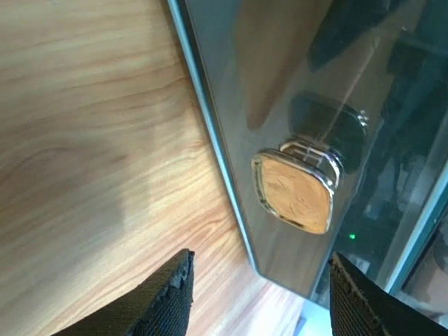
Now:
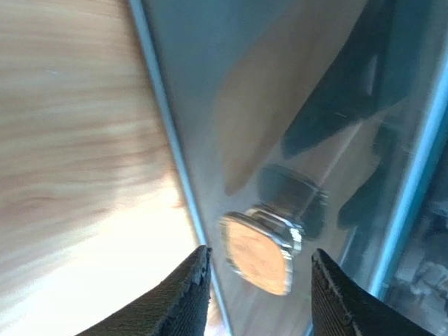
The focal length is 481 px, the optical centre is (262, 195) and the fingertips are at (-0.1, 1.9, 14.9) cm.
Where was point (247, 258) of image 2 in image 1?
[283, 197]
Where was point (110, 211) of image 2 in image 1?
[131, 157]
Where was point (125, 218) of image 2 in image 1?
[148, 163]
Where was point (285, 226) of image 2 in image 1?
[324, 160]
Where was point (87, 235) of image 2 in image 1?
[109, 185]
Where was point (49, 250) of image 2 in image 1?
[71, 205]
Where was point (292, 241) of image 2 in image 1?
[334, 176]
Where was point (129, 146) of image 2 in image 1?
[147, 83]
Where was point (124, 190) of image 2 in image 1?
[144, 132]
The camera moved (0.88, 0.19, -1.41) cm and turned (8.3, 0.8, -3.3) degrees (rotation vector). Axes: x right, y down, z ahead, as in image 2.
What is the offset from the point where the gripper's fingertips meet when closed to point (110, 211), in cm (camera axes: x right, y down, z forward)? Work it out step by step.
Same point in image 1: (131, 157)
Lens distortion: small
Corrected for the turn = (131, 157) rotated by (-8.3, -0.8, 3.3) degrees = (124, 219)
Shift in x = 124 - 110 = 14 px
Pixels from centre = 124 - 262 = -138 px
Depth = (focal length × move right - pixels from centre × move ahead) / shift = (481 × 0.88 - (-138) × (-1.41)) / 14 = (423.28 - 194.58) / 14 = 228.7 / 14 = 16.3 cm
Right of the camera = (x - centre x) × depth / focal length = (110 - 262) × 16.3 / 481 = -5.2 cm
Down from the camera = (y - centre y) × depth / focal length = (211 - 195) × 16.3 / 481 = 0.5 cm
Offset = (right, down, depth) - fingertips = (-5.2, 0.5, 16.3) - (-0.1, 1.9, 14.9) = (-5.1, -1.4, 1.4) cm
Between the fingers? no
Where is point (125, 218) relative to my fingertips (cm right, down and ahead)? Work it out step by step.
Same point in image 1: (148, 163)
Lens distortion: small
Corrected for the turn = (148, 163) rotated by (-8.3, -0.8, 3.3) degrees = (141, 226)
Shift in x = 141 - 125 = 16 px
Pixels from centre = 141 - 262 = -121 px
Depth = (focal length × move right - pixels from centre × move ahead) / shift = (481 × 0.88 - (-121) × (-1.41)) / 16 = (423.28 - 170.61) / 16 = 252.67 / 16 = 15.8 cm
Right of the camera = (x - centre x) × depth / focal length = (125 - 262) × 15.8 / 481 = -4.5 cm
Down from the camera = (y - centre y) × depth / focal length = (218 - 195) × 15.8 / 481 = 0.8 cm
Offset = (right, down, depth) - fingertips = (-4.5, 0.8, 15.8) - (-0.1, 1.9, 14.9) = (-4.4, -1.1, 0.9) cm
Between the fingers? maybe
